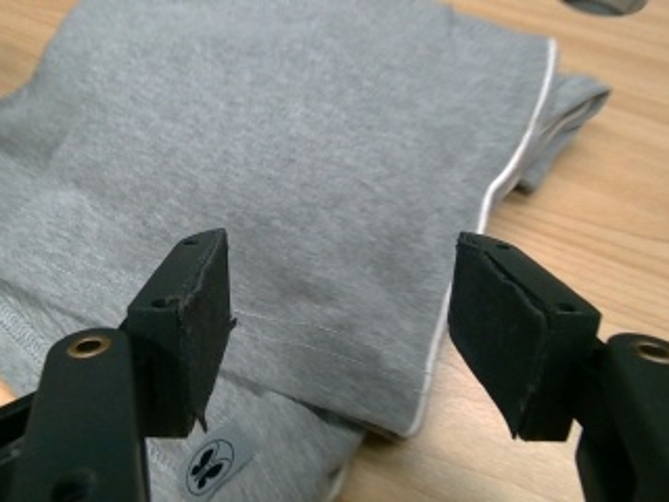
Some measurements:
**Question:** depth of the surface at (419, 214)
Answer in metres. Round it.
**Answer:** Close to 0.15 metres.

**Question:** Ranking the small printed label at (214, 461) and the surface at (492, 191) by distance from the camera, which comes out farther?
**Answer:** The surface at (492, 191) lies farther out.

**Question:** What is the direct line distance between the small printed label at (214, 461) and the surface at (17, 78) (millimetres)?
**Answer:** About 228 millimetres.

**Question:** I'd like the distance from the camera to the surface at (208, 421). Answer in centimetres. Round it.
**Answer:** Depth: 14 centimetres.

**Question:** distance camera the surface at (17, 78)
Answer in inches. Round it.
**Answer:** Roughly 9 inches.

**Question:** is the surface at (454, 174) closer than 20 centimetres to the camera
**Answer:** yes

